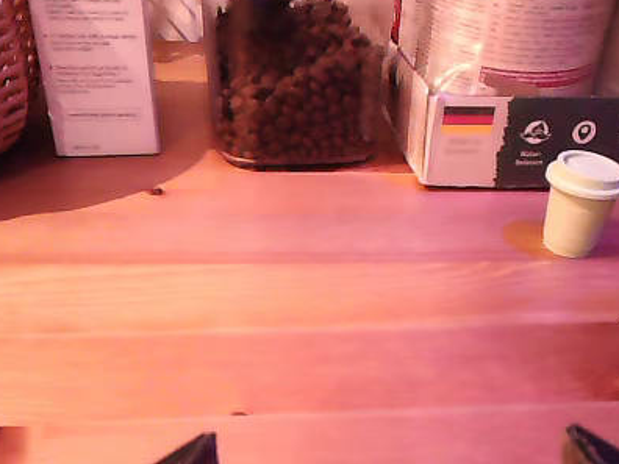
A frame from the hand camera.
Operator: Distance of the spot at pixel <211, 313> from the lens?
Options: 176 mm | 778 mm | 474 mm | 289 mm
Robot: 289 mm
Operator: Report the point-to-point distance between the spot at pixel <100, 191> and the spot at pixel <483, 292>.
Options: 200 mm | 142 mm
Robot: 200 mm
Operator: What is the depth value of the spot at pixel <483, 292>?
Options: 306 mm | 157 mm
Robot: 306 mm
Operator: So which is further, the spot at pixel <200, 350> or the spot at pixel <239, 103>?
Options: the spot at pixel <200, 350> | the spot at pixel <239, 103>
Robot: the spot at pixel <239, 103>
